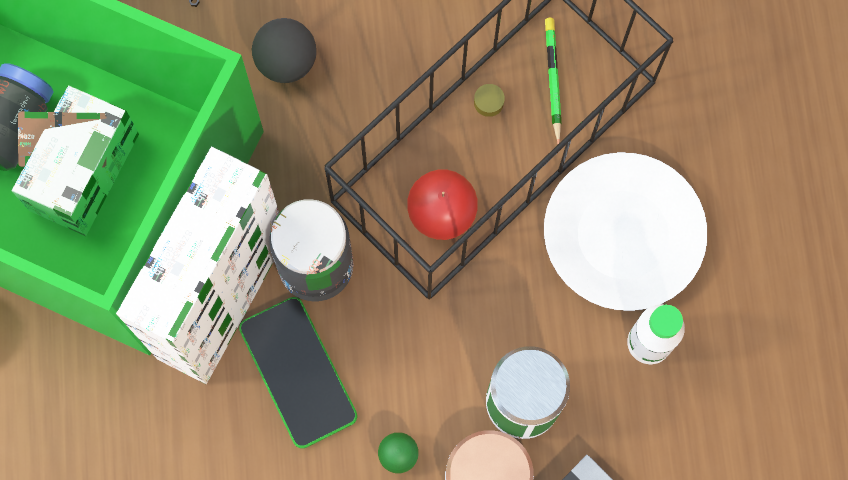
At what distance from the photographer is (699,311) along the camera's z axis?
158.7cm

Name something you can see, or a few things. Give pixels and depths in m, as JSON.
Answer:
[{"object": "jar", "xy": [312, 250], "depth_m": 1.470}, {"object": "bottle", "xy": [656, 334], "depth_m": 1.476}]

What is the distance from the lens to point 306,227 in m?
1.48

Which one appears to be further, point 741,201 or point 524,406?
point 741,201

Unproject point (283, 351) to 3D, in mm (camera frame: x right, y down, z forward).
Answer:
(-140, 111, 1566)

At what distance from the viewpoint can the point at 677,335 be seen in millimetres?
1488

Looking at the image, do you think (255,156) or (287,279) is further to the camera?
(255,156)

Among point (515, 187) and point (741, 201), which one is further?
point (741, 201)

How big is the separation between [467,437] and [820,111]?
1.673 feet

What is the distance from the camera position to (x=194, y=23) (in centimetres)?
166.1

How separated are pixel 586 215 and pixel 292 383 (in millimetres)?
345

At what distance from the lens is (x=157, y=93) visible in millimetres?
1636

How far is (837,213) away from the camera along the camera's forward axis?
1614 millimetres

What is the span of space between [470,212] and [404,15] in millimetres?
246

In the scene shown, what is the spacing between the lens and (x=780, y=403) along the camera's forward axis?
5.132 feet

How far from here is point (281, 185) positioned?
5.305ft

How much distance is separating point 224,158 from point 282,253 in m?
0.13

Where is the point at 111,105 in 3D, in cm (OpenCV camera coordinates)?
(-31.0, -13.3, 155.4)
